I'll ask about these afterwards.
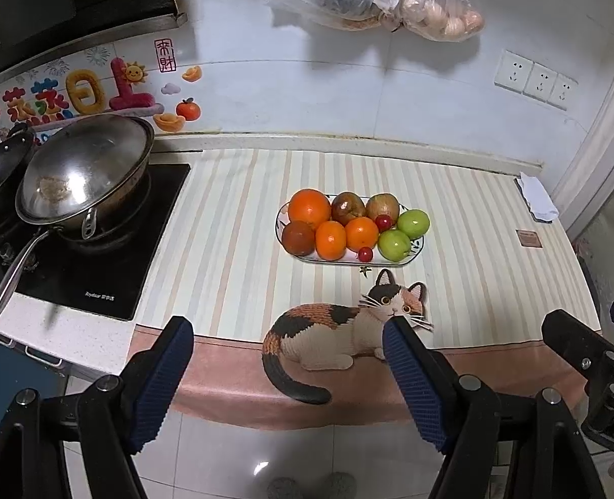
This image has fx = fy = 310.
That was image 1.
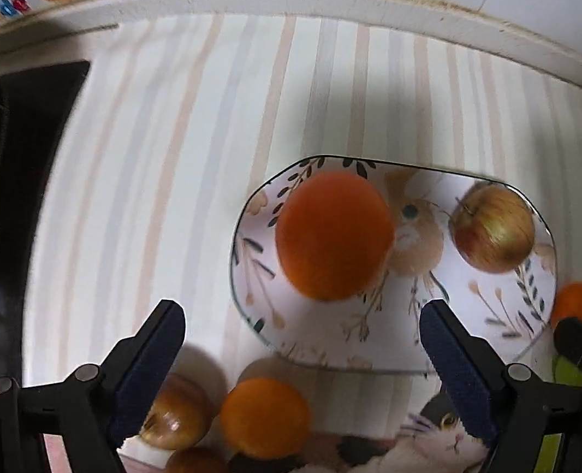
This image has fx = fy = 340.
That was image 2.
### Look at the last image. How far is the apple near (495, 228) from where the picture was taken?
20.3 cm

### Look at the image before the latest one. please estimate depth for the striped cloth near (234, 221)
59.8 cm

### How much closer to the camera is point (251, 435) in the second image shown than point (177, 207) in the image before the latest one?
41.2 cm

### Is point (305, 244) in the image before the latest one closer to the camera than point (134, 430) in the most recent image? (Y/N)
N

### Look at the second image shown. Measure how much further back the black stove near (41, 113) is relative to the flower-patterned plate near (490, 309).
5.1 cm

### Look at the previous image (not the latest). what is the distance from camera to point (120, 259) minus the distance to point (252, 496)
-34.4 cm

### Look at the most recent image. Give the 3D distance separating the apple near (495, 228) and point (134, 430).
23.3 cm

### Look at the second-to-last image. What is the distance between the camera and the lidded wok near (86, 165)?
42.2 cm

